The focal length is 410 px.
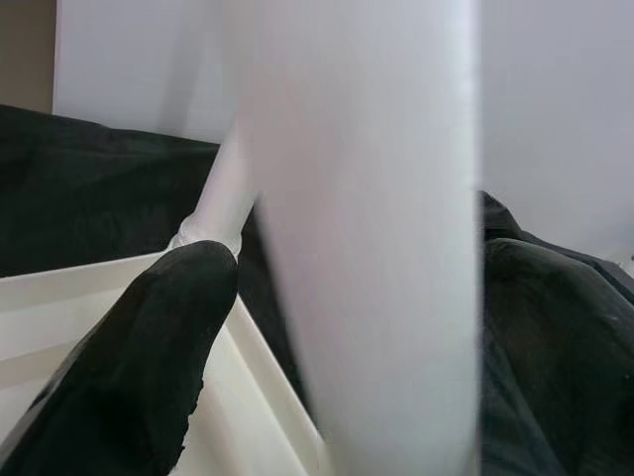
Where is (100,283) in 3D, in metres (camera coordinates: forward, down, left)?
(0.274, 0.032, 0.153)

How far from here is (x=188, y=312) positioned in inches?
2.84

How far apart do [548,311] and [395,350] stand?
0.029m

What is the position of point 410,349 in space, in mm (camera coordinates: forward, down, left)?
(69, 20, -15)

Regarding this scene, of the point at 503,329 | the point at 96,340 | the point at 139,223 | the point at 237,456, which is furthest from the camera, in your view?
the point at 139,223

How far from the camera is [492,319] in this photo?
0.280 ft

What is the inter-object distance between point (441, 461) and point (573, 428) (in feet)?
0.078

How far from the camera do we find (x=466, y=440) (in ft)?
0.242

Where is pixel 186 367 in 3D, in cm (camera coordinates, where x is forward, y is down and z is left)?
(6.9, 2.3, 2.3)

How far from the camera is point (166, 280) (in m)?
0.073

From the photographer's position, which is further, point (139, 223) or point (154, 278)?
point (139, 223)

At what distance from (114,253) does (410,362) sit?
289 mm

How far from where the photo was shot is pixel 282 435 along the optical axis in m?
0.252

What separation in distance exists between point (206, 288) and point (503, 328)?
2.42 inches

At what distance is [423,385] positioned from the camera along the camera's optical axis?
0.223ft

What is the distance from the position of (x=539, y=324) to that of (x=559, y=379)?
0.010 metres

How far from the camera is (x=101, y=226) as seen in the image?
1.026 ft

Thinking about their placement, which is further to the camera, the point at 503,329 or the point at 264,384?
the point at 264,384

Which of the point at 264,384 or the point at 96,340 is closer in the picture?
the point at 96,340

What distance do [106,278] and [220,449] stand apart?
0.456 ft

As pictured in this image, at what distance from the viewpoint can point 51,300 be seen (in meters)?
0.252

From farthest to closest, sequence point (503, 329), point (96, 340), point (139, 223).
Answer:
point (139, 223) > point (503, 329) > point (96, 340)

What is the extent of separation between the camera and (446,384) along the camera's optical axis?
0.220 ft
